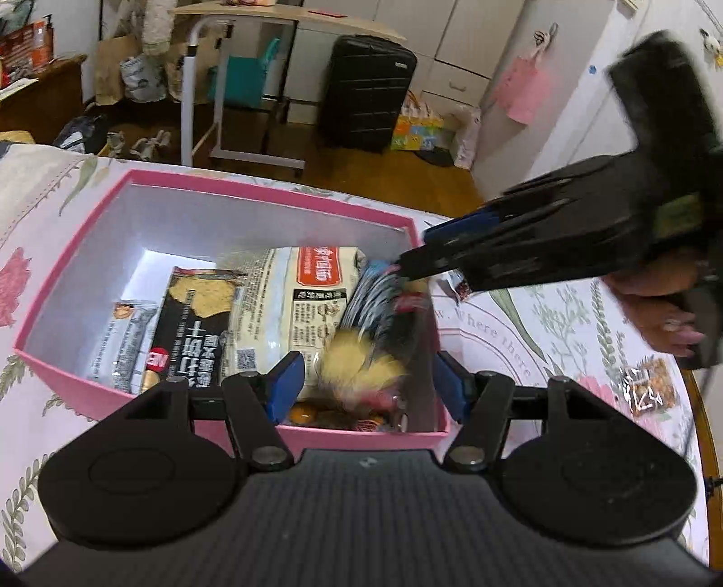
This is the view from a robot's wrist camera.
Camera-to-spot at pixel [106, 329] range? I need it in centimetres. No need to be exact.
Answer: 24 cm.
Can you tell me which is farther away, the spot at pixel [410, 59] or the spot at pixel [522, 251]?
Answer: The spot at pixel [410, 59].
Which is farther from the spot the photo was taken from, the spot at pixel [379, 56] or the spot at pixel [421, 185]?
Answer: The spot at pixel [421, 185].
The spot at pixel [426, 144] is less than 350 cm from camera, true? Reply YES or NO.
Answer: YES.
